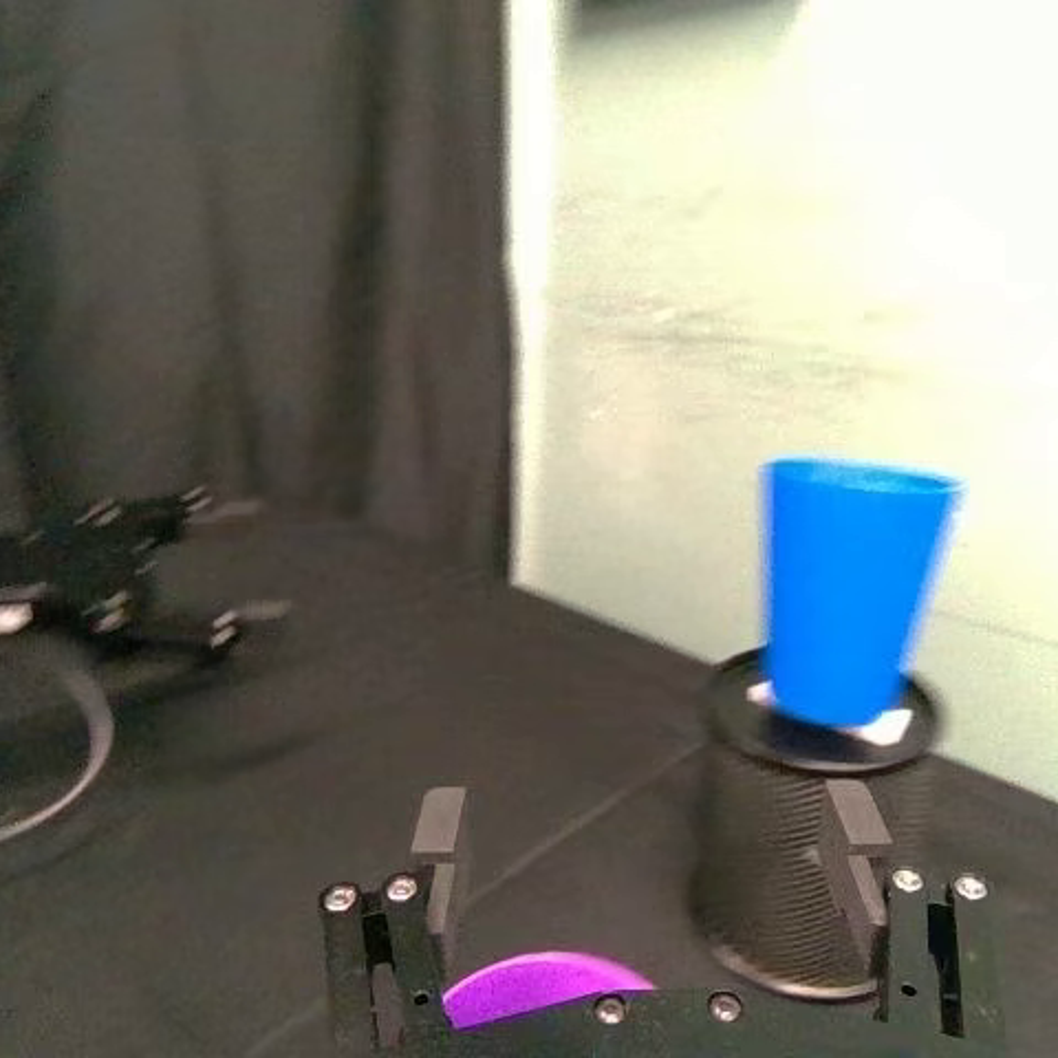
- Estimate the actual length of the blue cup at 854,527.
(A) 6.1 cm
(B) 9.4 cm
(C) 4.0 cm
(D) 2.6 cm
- (B) 9.4 cm
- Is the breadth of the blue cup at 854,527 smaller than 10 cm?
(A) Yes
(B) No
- (A) Yes
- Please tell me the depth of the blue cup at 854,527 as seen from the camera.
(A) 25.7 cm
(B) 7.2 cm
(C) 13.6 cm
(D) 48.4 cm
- (A) 25.7 cm
